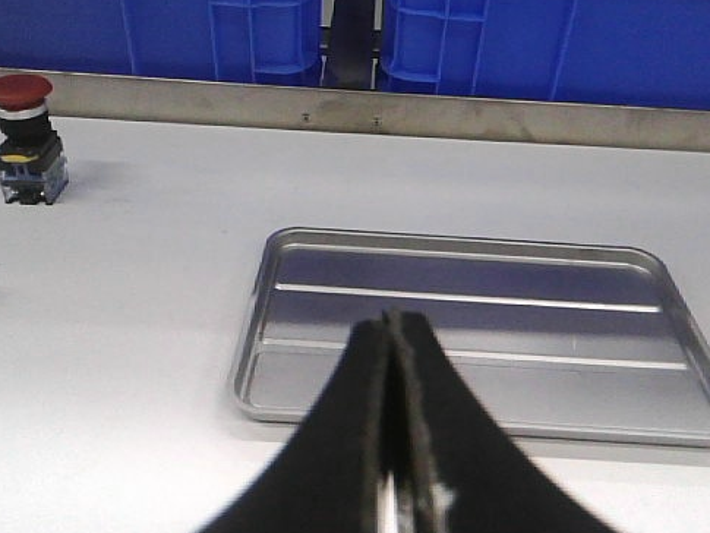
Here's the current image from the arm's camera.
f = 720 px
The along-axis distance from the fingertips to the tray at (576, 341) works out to 23 centimeters.
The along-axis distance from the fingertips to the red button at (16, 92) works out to 32 centimeters.
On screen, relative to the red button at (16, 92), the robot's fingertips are lower.
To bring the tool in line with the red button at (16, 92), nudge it left.
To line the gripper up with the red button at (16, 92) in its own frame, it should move 22 centimeters to the left and 4 centimeters down.
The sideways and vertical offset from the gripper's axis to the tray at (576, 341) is 10 centimeters to the right and 14 centimeters down.
